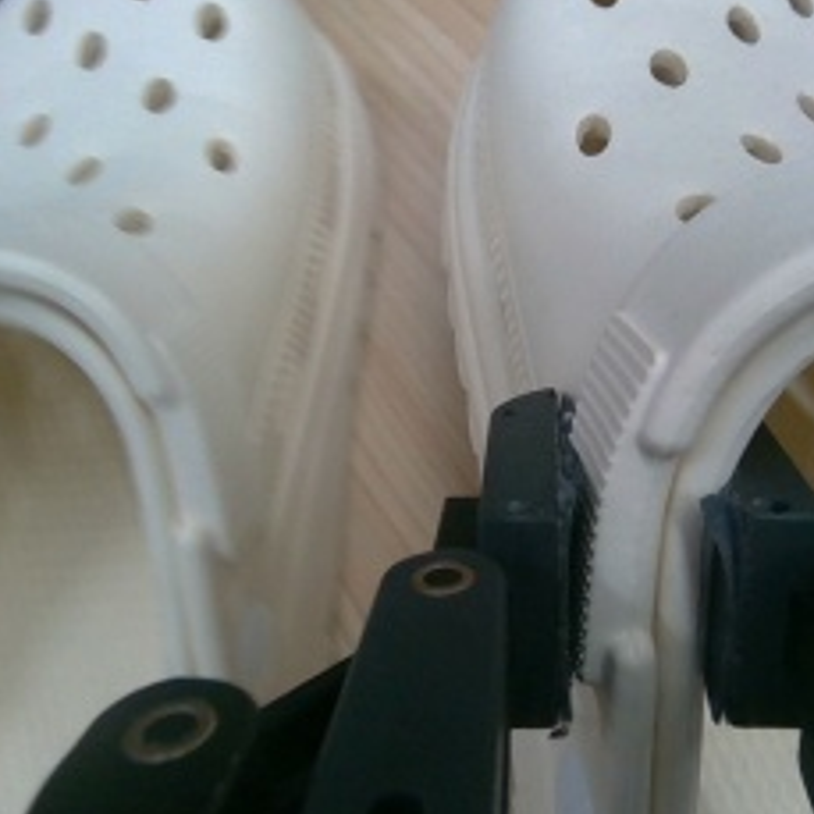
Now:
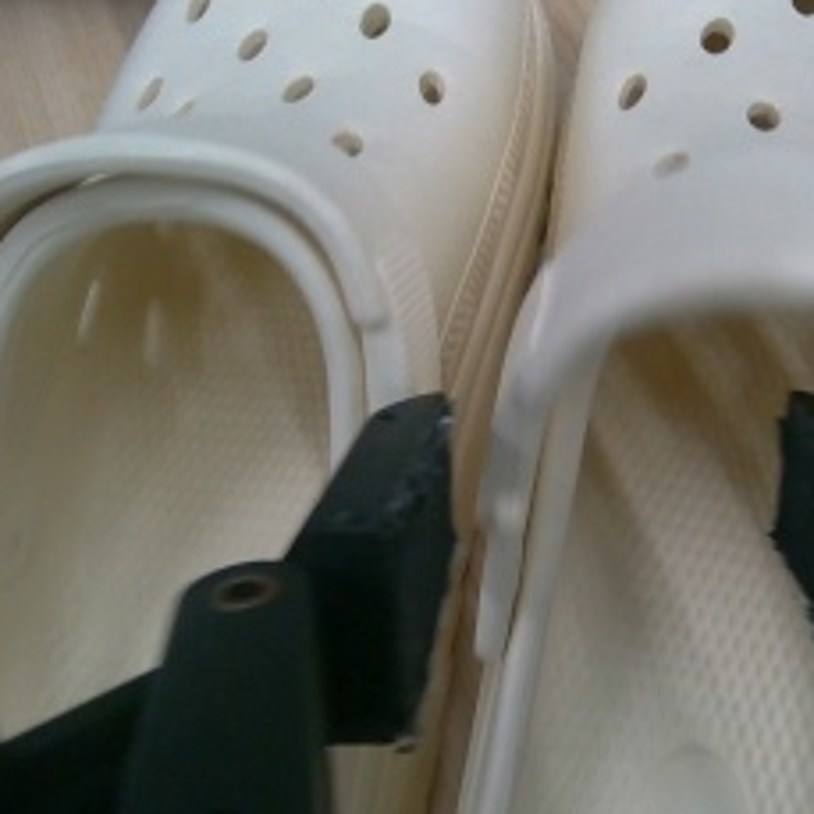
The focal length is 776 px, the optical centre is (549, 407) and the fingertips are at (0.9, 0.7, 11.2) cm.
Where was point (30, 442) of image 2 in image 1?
out of view
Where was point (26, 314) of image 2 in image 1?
out of view
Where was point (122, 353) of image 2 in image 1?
out of view
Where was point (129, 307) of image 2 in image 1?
out of view
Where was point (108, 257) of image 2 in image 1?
out of view
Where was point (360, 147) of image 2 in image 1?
[149, 225]
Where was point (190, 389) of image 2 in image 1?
[21, 480]
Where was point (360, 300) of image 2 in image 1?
[141, 379]
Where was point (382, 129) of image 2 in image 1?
[171, 204]
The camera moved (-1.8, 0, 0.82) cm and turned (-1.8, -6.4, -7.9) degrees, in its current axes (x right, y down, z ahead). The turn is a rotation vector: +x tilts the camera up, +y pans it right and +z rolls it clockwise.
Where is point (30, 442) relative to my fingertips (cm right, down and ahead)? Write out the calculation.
Same point in image 1: out of view, so can't triangulate
Depth by eye: about 14.6 cm
Right of the camera = (x - centre x) * depth / focal length = (30 - 549) * 14.6 / 776 = -9.8 cm
Down from the camera = (y - centre y) * depth / focal length = (442 - 407) * 14.6 / 776 = 0.7 cm
Offset = (right, down, depth) - fingertips = (-9.8, 0.7, 14.6) - (0.9, 0.7, 11.2) = (-10.7, 0.0, 3.4) cm
Would closing now pinch that exact spot? no
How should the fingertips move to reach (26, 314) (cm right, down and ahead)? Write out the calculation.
Same point in image 1: out of view, so can't triangulate
Depth by eye: about 12.7 cm
Right of the camera = (x - centre x) * depth / focal length = (26 - 549) * 12.7 / 776 = -8.6 cm
Down from the camera = (y - centre y) * depth / focal length = (314 - 407) * 12.7 / 776 = -1.5 cm
Offset = (right, down, depth) - fingertips = (-8.6, -1.5, 12.7) - (0.9, 0.7, 11.2) = (-9.5, -2.2, 1.5) cm
Would closing now pinch that exact spot? no
